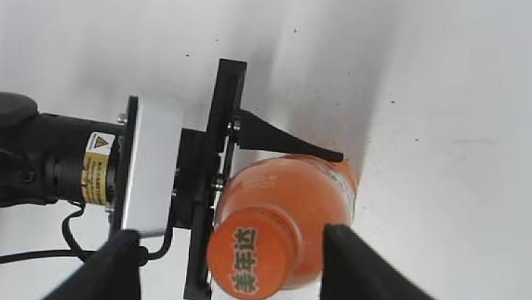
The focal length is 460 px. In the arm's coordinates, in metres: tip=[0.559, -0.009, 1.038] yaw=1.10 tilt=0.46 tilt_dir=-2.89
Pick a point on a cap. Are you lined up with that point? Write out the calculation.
Cap: pixel (249, 257)
Where the gripper would land: (256, 236)
Gap right in the picture ≈ -0.002 m
Gap up in the picture ≈ -0.007 m
Picture right, in the arm's axes = (cos(yaw), sin(yaw)) = (cos(1.10), sin(1.10)) = (0.454, 0.891)
Picture up, in the arm's axes = (-sin(yaw), cos(yaw)) = (-0.891, 0.454)
Move = gap right · picture right + gap up · picture up = -0.002 · (0.454, 0.891) + (-0.007) · (-0.891, 0.454) = (0.005, -0.005) m
Goal = tip + move = (0.559, -0.009) + (0.005, -0.005) = (0.564, -0.014) m
Length of the move = √(0.005² + (-0.005)²) = 0.007 m
Lined up (within 0.02 m)? 0.007 < 0.02, so yes
